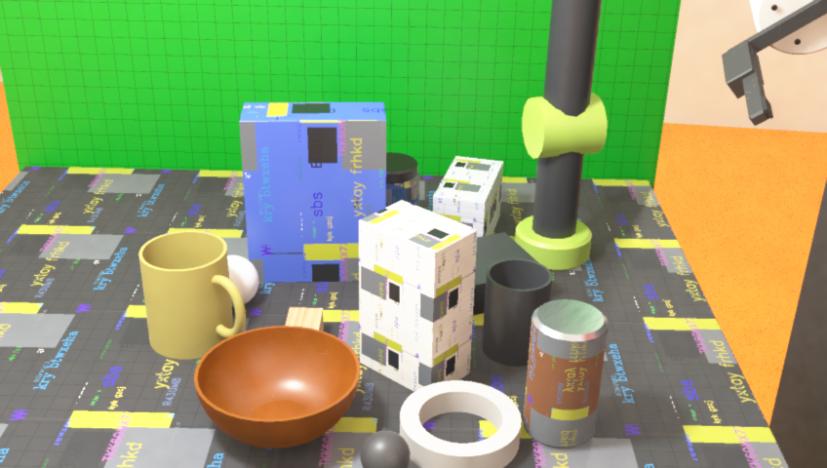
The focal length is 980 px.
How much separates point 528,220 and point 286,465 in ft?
1.617

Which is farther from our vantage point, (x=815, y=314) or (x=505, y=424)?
(x=815, y=314)

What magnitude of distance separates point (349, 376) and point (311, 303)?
203mm

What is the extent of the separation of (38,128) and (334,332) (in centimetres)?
63.1

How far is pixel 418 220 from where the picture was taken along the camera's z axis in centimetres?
92.1

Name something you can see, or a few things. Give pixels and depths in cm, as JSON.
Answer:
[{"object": "can", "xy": [564, 372], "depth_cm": 83.9}]

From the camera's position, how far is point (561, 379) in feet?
2.764

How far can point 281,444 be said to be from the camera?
83.8 cm

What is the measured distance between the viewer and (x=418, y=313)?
2.980 ft

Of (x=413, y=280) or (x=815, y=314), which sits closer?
(x=413, y=280)

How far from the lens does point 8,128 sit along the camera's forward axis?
10.642 feet

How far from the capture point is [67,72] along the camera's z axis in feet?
4.465

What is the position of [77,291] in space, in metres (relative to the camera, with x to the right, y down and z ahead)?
(-0.383, 0.065, 1.111)

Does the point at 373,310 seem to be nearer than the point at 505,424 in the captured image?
No

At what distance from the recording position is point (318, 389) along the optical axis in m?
0.933

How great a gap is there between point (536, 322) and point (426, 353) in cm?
12.6

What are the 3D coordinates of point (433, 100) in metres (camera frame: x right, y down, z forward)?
(0.028, -0.187, 1.372)

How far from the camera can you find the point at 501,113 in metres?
1.380
